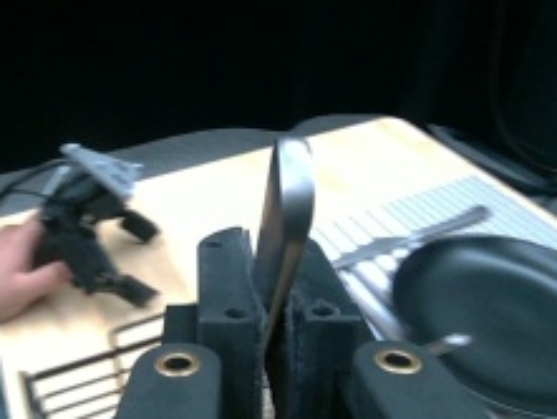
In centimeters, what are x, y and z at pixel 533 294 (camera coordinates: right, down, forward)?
(23.2, 7.9, 53.6)

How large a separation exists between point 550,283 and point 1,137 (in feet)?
4.09

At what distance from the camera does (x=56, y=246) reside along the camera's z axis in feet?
1.55

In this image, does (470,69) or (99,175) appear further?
(470,69)

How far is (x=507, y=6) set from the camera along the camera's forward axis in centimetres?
159.9

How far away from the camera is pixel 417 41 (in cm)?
171.4

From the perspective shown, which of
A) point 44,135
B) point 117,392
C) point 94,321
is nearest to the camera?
point 117,392

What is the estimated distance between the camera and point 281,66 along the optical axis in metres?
1.59

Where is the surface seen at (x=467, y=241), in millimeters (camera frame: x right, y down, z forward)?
(183, 32, 567)

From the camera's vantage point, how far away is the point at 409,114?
5.985ft

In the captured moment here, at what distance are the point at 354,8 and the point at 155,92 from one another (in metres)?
0.60

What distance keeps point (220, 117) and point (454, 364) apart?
1.25 meters

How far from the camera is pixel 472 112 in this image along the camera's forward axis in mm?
1841

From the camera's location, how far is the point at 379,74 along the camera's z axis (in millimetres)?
1764

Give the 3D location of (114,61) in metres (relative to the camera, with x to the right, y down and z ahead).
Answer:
(-0.413, -0.371, 1.352)

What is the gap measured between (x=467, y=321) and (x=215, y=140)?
1.27 m

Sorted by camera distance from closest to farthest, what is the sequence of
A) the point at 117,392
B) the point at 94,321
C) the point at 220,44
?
the point at 117,392, the point at 94,321, the point at 220,44

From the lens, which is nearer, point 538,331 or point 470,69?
point 538,331

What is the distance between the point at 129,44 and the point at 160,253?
939mm

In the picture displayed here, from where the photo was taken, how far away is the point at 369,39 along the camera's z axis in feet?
5.48

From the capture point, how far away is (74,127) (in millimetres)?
1396

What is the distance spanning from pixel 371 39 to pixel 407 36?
124 mm

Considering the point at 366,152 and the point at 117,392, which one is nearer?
the point at 117,392
